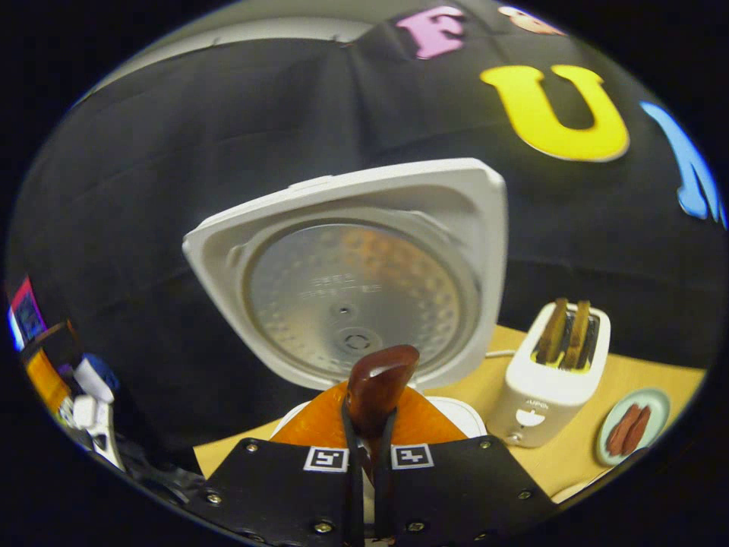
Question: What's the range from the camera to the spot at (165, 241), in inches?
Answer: 23.1 in.

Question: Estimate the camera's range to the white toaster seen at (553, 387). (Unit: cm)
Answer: Maybe 17.2 cm.

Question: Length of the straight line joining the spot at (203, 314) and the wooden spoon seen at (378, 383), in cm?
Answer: It comes to 82.1 cm.

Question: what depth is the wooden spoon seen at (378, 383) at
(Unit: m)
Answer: It's about 0.086 m away.

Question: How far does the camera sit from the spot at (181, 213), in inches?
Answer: 23.5 in, roughly.

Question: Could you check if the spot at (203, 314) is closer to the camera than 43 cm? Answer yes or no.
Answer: No

